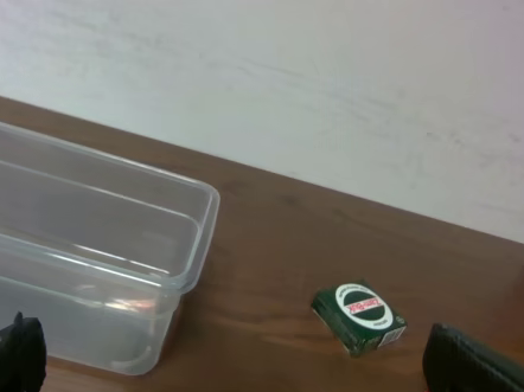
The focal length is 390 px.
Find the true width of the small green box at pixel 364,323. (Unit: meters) Just about 0.06 m.
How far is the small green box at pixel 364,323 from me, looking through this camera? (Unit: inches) It's about 13 in away.
